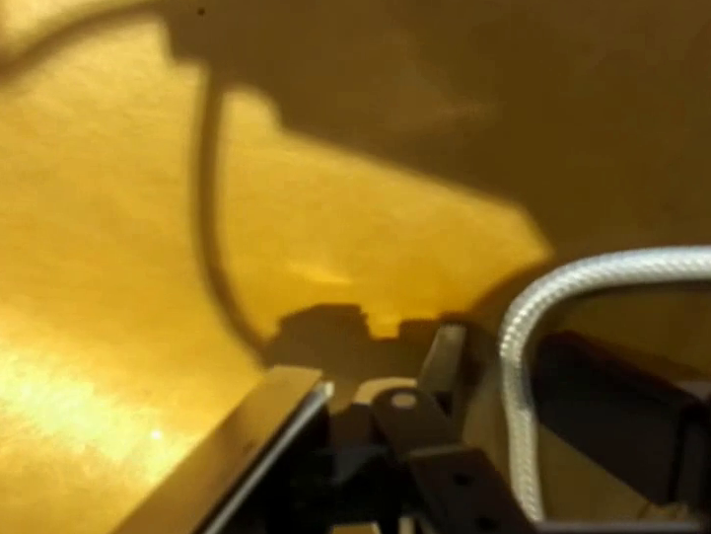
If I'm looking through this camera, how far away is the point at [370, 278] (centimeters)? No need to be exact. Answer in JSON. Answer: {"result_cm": 16}
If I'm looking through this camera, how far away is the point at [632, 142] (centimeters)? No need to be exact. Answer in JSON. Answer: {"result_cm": 14}
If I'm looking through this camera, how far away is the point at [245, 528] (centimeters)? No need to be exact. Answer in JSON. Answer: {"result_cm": 10}
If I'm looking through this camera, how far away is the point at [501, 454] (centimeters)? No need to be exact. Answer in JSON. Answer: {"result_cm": 16}
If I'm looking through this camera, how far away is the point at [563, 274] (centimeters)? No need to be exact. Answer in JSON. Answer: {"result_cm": 15}
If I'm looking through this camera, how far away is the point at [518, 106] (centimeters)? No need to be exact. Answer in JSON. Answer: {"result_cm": 14}
